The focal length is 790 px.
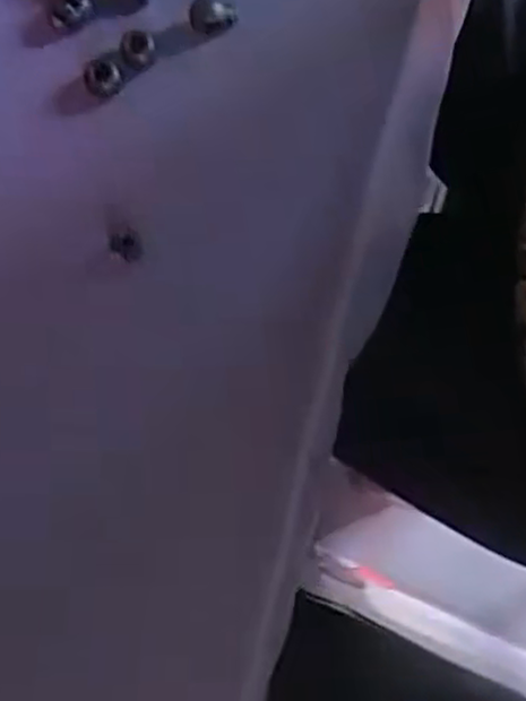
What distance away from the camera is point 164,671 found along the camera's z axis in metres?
0.423

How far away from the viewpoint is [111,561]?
1.433 feet

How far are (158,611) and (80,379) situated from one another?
12.5cm

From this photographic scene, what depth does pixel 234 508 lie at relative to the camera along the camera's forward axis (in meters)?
0.439

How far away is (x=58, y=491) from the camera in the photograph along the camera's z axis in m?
0.439

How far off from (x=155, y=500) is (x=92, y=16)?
9.69 inches

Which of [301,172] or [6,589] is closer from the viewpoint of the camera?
[301,172]

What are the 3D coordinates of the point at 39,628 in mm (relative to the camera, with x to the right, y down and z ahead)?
(-110, 136, 429)

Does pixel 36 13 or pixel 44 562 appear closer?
pixel 36 13

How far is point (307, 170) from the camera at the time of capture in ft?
1.165

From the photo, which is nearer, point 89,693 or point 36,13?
point 36,13

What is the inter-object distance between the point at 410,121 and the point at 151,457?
0.223 metres

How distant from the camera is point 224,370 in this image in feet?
1.417

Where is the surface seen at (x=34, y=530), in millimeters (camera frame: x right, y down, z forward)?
(-116, 91, 438)

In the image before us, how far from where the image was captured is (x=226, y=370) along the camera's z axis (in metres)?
0.433

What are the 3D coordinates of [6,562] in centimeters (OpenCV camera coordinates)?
(-12.9, 10.5, 43.5)

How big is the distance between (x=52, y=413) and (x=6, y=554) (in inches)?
2.90

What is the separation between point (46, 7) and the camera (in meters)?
0.324

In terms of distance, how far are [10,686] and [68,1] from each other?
1.053ft

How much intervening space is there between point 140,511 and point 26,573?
0.063 m

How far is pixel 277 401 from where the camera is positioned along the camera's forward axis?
434 millimetres
